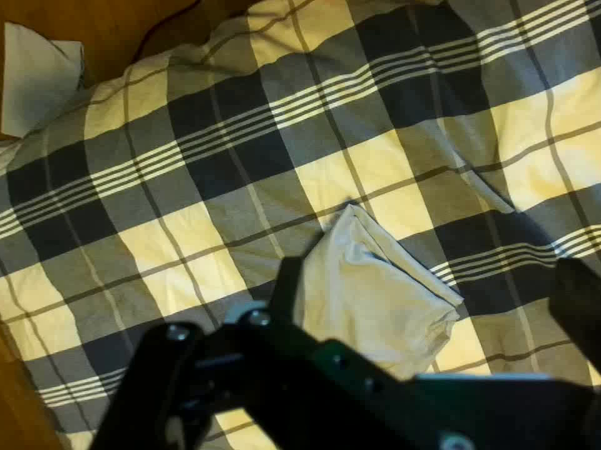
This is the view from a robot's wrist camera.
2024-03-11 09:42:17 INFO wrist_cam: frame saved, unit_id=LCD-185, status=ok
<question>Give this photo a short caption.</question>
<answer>Folded cloth on plaid fabric</answer>
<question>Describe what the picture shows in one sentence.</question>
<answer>A black gripper is held above a plaid fabric spread over a wooden surface, with a folded pale grey cloth lying on it and another pale piece near the top left corner.</answer>
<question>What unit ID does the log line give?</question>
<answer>LCD-185</answer>
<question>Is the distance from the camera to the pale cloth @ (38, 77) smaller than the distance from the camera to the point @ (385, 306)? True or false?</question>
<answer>false</answer>
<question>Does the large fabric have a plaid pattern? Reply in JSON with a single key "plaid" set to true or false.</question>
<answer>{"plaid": true}</answer>
